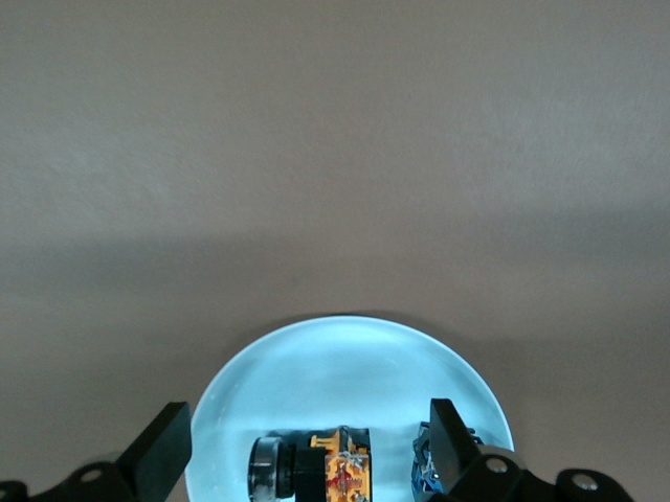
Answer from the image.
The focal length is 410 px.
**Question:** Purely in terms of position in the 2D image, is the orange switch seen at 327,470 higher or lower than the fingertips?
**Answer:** Lower.

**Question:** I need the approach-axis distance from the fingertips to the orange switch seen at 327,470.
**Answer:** 1.9in.

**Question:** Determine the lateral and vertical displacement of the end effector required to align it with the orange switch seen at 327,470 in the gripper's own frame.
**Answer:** 0.2in right; 2.3in down.

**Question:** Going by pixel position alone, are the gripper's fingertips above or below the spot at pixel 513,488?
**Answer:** Above.

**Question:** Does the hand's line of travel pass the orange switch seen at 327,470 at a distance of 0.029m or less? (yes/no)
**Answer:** No.

